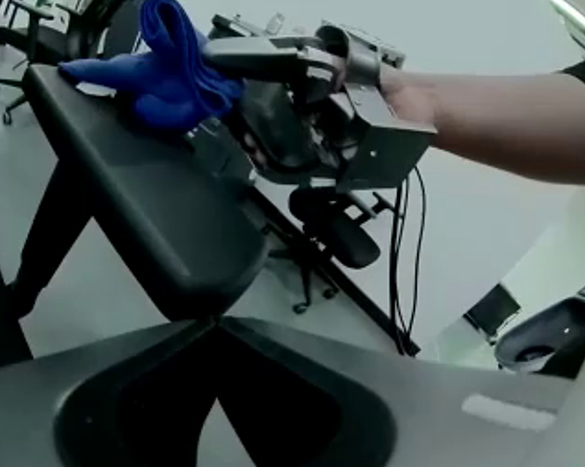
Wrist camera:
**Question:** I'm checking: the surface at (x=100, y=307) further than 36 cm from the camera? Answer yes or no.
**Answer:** yes

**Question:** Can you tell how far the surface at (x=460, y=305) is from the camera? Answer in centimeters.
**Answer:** 188.9 cm

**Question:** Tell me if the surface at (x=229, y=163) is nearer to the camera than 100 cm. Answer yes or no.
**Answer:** no

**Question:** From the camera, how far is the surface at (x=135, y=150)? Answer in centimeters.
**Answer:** 15.0 cm

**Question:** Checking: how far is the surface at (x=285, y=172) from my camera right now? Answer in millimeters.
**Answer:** 211 mm

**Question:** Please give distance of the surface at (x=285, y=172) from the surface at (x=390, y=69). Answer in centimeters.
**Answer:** 12.3 cm

